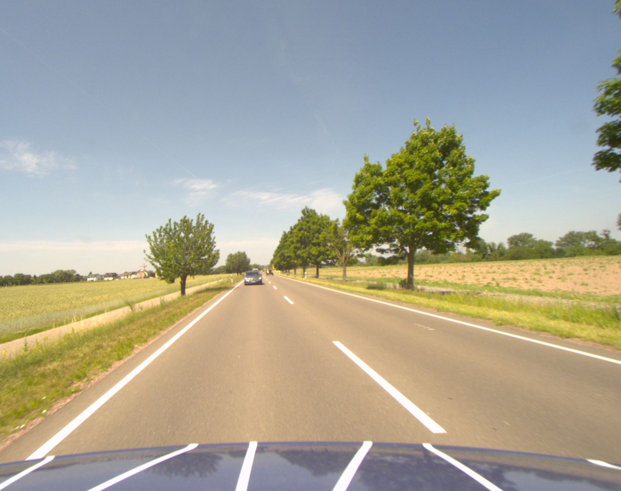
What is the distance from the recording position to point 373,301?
1608cm

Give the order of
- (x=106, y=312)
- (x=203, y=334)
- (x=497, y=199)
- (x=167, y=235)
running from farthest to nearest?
(x=167, y=235), (x=106, y=312), (x=497, y=199), (x=203, y=334)

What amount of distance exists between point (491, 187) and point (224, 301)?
50.7 ft

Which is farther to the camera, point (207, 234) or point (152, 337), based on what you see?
point (207, 234)

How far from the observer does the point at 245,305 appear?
15.2m

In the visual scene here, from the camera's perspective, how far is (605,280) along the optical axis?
3360cm

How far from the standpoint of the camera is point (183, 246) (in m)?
25.4

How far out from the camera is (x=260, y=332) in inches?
334

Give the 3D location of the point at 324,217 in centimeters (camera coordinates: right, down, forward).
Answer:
(156, -400, 5114)

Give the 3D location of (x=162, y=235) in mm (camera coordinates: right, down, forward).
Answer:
(-11990, -837, 25771)

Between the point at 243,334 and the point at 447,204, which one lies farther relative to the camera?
the point at 447,204

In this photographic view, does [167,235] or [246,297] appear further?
[167,235]

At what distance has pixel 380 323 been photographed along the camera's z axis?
992 centimetres

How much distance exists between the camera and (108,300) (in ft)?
83.0

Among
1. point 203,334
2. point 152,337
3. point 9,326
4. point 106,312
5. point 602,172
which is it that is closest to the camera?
point 152,337

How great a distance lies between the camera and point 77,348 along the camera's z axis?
7.24 meters

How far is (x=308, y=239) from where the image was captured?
52.3m

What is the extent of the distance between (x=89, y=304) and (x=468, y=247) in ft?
83.6

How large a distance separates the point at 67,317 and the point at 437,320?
21665 mm

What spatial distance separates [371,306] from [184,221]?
58.2 ft

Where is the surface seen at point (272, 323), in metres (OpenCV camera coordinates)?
(-1.22, 2.41, 10.29)

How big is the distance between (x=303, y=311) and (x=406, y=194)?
1006cm

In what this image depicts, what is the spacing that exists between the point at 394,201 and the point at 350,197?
3.19 m
